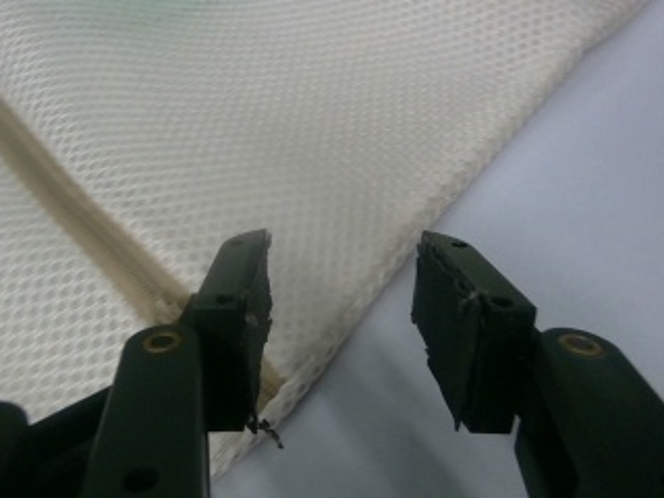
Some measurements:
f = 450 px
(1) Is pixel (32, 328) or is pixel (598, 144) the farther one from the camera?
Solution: pixel (598, 144)
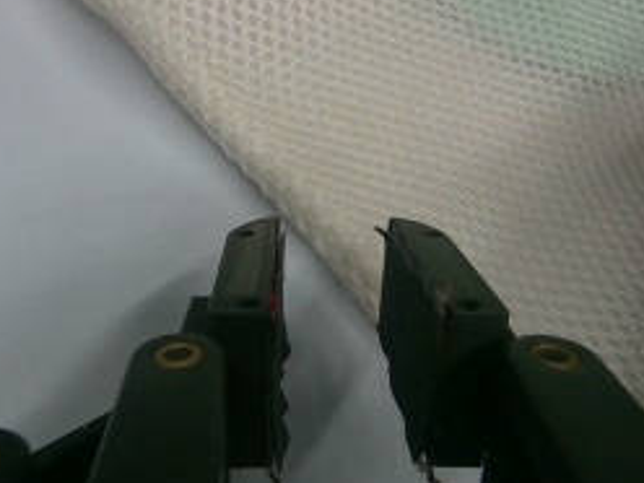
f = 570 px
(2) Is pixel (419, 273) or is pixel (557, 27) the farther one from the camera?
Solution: pixel (557, 27)
